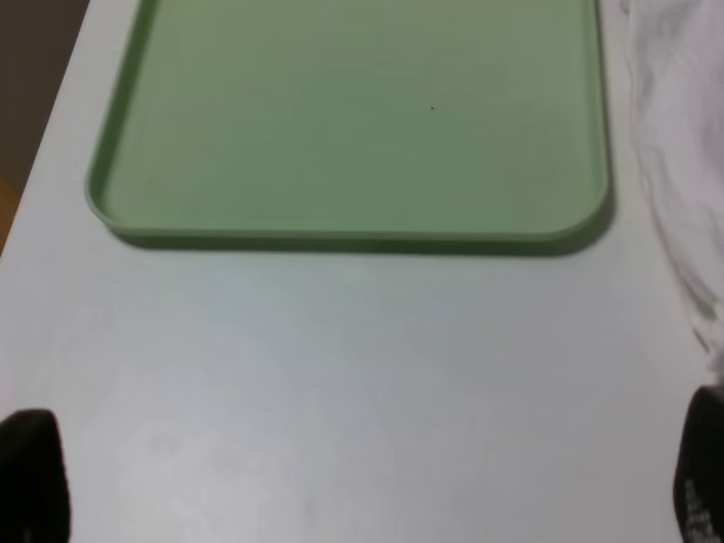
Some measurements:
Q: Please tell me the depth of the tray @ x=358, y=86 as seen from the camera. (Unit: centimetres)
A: Roughly 44 centimetres from the viewpoint.
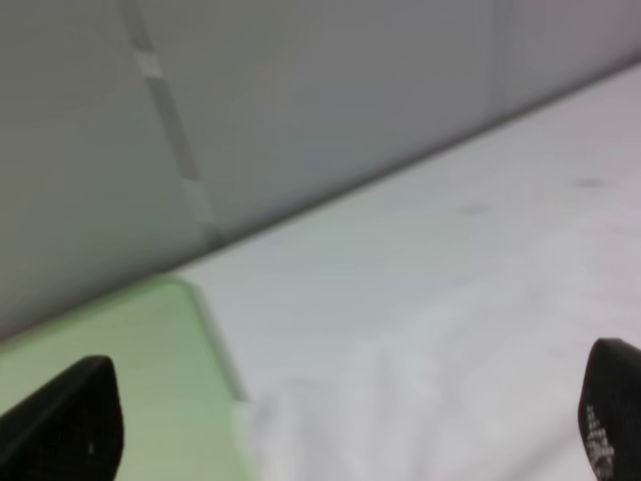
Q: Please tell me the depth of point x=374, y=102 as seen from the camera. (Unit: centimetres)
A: Roughly 62 centimetres from the viewpoint.
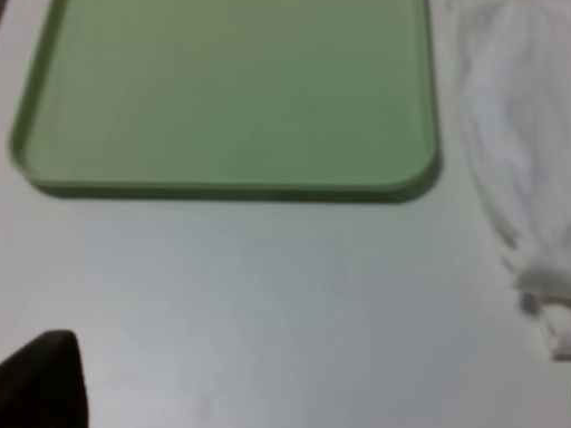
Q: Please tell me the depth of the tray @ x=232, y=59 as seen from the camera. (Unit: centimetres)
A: Roughly 44 centimetres from the viewpoint.
